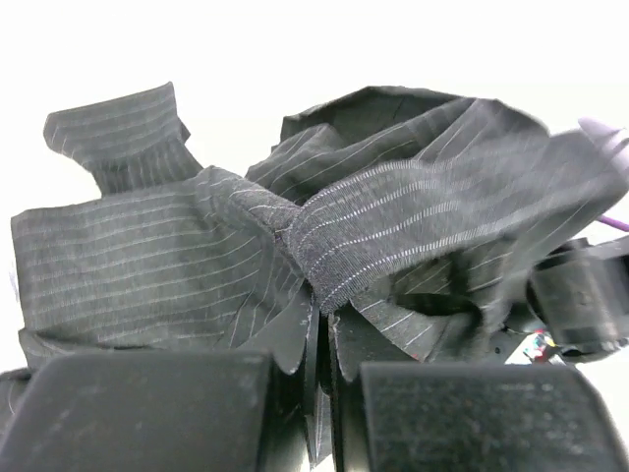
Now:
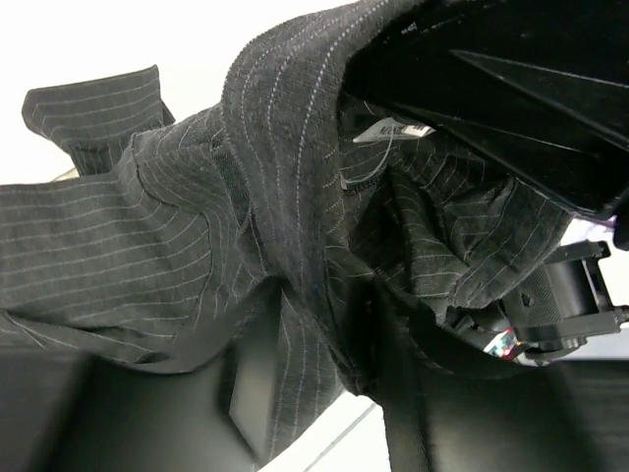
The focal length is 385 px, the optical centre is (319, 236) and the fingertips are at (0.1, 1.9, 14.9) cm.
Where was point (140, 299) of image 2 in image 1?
[172, 318]
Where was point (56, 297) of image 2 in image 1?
[83, 318]
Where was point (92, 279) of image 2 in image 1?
[119, 300]
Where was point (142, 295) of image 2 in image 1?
[173, 314]
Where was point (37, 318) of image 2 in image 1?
[66, 339]
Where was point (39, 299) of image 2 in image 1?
[67, 321]
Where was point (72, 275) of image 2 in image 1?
[98, 296]
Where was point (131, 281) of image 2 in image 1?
[159, 301]
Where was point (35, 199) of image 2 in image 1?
[61, 222]
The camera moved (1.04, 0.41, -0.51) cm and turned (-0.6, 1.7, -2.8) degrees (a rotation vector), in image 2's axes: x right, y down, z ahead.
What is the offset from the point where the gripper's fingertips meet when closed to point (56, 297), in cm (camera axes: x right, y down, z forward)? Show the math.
Same point in image 1: (83, 318)
Lens distortion: small
With the camera's turn undone = (83, 318) rotated by (0.6, -1.7, 2.8) degrees = (64, 303)
Disparity in x = 64 - 56 = 8 px, too small to triangulate
Depth by eye ≈ 29.2 cm
Right of the camera ≈ -20.2 cm
Down from the camera ≈ 4.7 cm
From the fingertips = (right, down, depth) - fingertips = (-20.2, 4.7, 29.2) - (0.1, 1.9, 14.9) = (-20.3, 2.8, 14.3) cm
Between the fingers? no
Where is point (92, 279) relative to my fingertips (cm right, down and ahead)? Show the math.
Same point in image 1: (119, 300)
Lens distortion: small
With the camera's turn undone = (119, 300) rotated by (0.6, -1.7, 2.8) degrees = (102, 287)
Disparity in x = 102 - 92 = 10 px
Pixels from centre = 102 - 319 = -217 px
Depth = (focal length · move right - pixels from centre · move ahead) / disparity = (385 · 1.04 - (-217) · (-0.51)) / 10 = (400.4 - 110.67) / 10 = 289.73 / 10 = 29.0 cm
Right of the camera ≈ -17.3 cm
Down from the camera ≈ 3.3 cm
From the fingertips = (right, down, depth) - fingertips = (-17.3, 3.3, 29.0) - (0.1, 1.9, 14.9) = (-17.4, 1.4, 14.1) cm
Between the fingers? no
